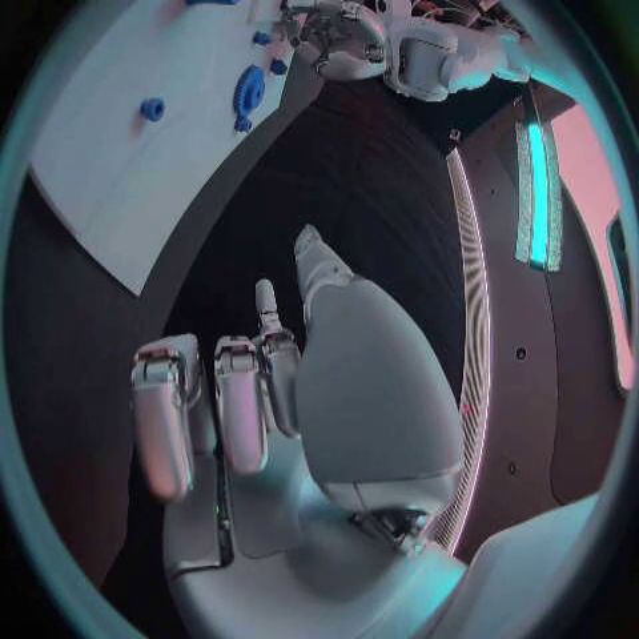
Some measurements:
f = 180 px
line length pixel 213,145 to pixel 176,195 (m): 0.08
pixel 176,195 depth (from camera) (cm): 16
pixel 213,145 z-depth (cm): 18
